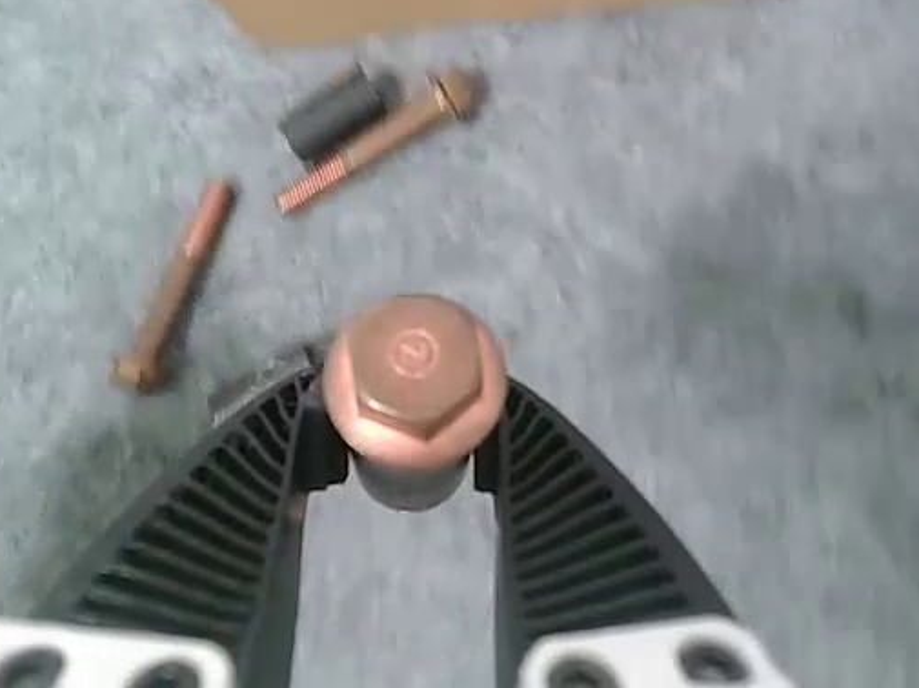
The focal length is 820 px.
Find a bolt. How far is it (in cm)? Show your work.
Position in the image: (139, 370)
Opposite edges: (131, 386), (232, 185)
Apparent size = sqrt((232 - 131)**2 + (386 - 185)**2) = 225 px
Physical size ~ 7.4 cm
Depth = focal length * physical size / apparent size = 820 * 7.4 / 225 = 27.0 cm
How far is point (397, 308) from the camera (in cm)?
11.1
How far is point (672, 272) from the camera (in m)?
0.245
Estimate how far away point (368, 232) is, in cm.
27.2
